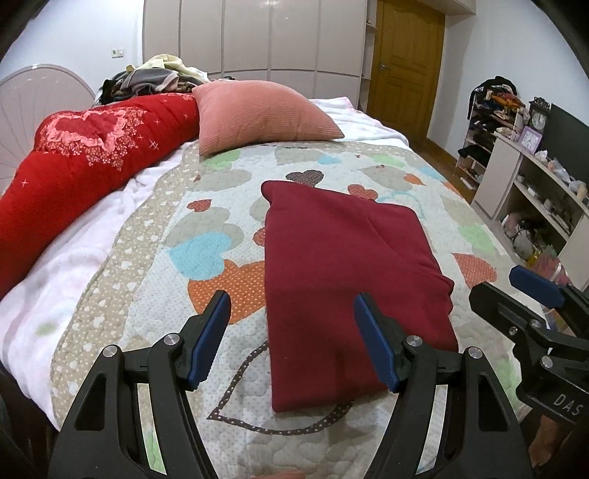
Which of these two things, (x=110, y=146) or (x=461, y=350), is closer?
(x=461, y=350)

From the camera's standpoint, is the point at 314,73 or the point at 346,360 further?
the point at 314,73

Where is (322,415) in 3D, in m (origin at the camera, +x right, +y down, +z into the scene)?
(0.027, 0.149, 0.151)

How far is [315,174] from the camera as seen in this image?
0.468m

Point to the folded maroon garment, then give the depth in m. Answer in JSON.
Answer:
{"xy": [350, 273], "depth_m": 0.198}

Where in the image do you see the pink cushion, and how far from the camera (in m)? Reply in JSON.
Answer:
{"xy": [258, 114], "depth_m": 0.512}

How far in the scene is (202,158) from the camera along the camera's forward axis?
0.513 metres

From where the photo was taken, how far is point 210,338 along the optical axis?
8.5 centimetres

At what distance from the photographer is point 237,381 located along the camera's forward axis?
17.2 centimetres

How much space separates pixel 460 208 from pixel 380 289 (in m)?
0.395

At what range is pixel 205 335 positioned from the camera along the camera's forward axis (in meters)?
0.081

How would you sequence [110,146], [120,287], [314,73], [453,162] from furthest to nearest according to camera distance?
[453,162]
[314,73]
[110,146]
[120,287]

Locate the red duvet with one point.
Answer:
[85,162]

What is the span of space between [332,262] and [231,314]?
11.7 centimetres

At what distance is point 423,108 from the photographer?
91.76 inches

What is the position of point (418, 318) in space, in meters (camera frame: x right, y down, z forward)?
(0.109, 0.066, 0.164)

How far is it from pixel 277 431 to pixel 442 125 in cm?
339.2

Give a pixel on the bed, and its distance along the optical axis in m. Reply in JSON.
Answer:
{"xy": [155, 236], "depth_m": 0.310}

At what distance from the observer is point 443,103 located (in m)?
2.093

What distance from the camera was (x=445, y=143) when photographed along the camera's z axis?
7.370ft

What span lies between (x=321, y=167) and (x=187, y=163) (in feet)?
1.078
